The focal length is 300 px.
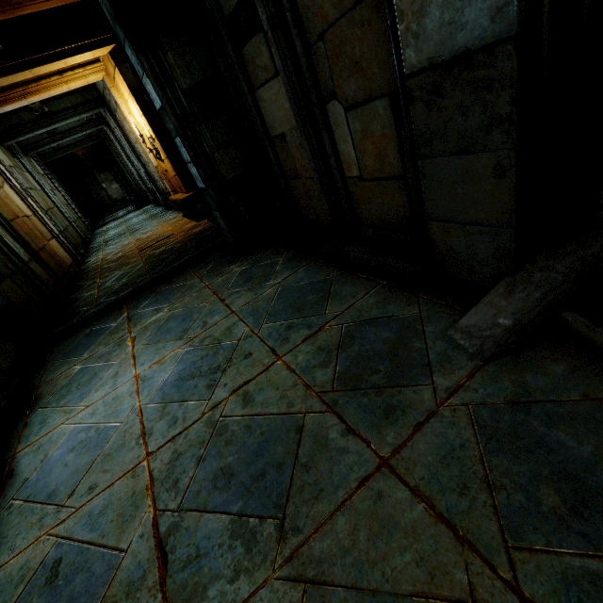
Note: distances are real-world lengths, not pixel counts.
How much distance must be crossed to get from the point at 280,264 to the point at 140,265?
3.91m

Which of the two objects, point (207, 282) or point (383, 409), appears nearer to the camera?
point (383, 409)

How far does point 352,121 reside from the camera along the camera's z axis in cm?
202

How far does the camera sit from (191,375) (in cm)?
220

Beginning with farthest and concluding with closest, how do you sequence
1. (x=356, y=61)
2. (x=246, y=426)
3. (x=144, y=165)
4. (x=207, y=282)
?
(x=144, y=165), (x=207, y=282), (x=356, y=61), (x=246, y=426)

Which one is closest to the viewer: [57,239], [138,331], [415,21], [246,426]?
[415,21]

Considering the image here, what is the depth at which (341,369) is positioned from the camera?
5.64 ft

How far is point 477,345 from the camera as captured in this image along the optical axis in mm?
1479

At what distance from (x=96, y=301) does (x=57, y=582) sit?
14.3 ft

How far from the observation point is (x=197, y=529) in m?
1.29

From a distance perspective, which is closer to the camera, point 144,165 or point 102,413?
point 102,413

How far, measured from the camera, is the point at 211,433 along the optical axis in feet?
5.53

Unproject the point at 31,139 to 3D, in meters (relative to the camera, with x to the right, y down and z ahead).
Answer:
(-9.93, -5.94, 11.09)

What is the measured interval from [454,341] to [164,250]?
590 cm

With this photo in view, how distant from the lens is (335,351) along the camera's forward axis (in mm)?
1854

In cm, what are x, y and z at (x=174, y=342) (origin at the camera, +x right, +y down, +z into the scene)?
(-113, 37, 269)

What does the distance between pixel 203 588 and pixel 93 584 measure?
0.55m

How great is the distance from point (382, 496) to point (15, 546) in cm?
190

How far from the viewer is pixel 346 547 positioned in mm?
1051

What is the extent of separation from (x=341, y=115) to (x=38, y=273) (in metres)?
5.68

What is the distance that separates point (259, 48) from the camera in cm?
236

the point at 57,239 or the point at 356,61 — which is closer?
the point at 356,61

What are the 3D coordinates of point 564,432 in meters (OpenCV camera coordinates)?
(0.95, 0.48, 1.09)
